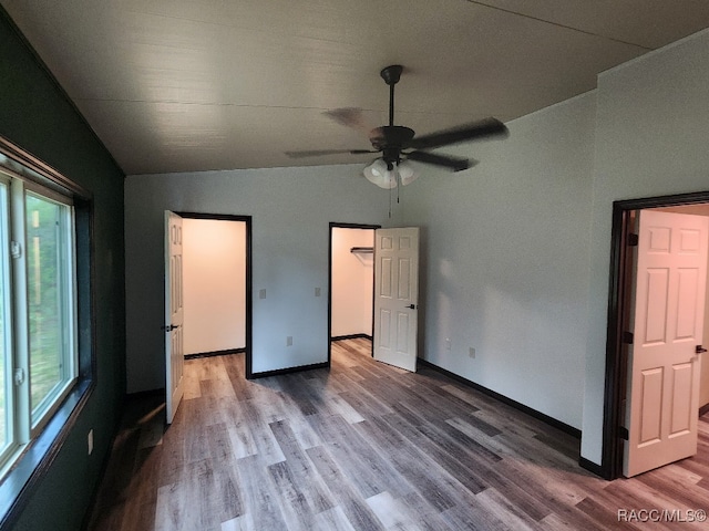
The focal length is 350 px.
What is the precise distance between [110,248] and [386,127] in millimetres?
2455

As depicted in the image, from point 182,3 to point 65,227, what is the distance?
1497 mm

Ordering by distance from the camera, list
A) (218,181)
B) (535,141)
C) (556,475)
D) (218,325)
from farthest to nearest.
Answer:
(218,325) → (218,181) → (535,141) → (556,475)

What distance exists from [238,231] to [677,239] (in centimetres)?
475

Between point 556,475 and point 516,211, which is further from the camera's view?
point 516,211

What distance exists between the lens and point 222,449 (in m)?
2.69

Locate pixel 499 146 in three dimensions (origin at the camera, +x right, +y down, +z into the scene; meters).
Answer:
(1.46, -1.21, 3.50)

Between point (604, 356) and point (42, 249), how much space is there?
3.43 meters

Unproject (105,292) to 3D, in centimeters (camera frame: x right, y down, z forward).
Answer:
(-189, 21, 263)

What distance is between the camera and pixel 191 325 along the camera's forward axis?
4828 millimetres

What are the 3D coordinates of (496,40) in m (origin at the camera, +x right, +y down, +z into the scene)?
(0.70, -1.11, 1.71)

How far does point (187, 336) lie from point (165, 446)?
2.30 metres

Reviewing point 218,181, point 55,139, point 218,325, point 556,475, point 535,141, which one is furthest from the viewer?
point 218,325

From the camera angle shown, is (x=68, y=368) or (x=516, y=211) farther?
(x=516, y=211)

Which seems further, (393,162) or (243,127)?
(243,127)

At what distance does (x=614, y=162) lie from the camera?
2.26 metres

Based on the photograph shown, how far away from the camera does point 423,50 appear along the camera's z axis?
1.74m

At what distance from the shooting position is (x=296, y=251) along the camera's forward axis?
14.3 feet

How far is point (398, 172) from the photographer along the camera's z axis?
2145 millimetres

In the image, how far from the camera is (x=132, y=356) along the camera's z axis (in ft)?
12.0

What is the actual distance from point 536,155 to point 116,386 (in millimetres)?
4317

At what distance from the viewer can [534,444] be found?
9.13 feet

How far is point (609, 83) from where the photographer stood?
7.48ft
